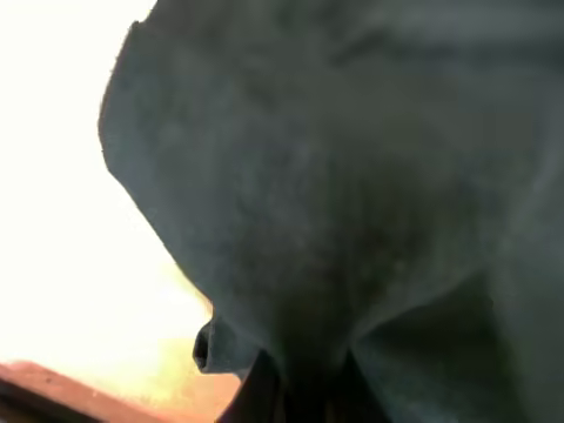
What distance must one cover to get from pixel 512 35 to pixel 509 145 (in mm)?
52

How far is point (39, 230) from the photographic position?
0.21 meters

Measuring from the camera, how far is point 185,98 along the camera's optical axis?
0.19m

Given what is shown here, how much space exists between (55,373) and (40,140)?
13.4 cm

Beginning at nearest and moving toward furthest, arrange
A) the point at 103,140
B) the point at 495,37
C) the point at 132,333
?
the point at 495,37, the point at 103,140, the point at 132,333

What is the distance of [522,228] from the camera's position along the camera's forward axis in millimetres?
196

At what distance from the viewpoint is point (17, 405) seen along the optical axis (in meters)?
0.22

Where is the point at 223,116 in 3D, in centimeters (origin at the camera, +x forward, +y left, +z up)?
(18.8, 2.8, 4.6)

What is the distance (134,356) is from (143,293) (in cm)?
4.1

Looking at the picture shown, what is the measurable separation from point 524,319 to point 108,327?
0.23 meters

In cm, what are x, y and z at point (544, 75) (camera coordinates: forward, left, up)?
(17.7, -12.9, 6.7)

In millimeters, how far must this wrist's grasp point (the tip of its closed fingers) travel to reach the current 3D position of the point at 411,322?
123

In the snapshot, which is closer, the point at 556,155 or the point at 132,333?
the point at 556,155

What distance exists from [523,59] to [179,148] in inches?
6.79

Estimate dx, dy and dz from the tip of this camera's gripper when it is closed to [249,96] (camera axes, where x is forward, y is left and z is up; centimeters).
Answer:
(9.2, 2.1, 8.9)

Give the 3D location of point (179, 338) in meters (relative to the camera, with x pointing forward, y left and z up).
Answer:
(0.224, 0.059, -0.074)

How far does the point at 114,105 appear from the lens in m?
0.19

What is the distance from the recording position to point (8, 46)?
0.18 meters

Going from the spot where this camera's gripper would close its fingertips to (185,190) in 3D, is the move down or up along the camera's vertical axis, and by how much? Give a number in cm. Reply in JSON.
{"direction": "up", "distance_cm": 4.4}

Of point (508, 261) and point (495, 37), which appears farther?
point (508, 261)

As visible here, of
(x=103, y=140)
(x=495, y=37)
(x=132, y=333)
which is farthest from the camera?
(x=132, y=333)

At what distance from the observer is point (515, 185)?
7.50 inches

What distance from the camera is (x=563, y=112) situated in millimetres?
180

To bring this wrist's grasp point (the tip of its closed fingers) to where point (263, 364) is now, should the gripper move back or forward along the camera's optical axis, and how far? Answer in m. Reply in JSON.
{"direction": "back", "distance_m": 0.022}

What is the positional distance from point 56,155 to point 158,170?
5.1 cm

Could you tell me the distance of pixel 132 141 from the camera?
0.634ft

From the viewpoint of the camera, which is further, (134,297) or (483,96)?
(134,297)
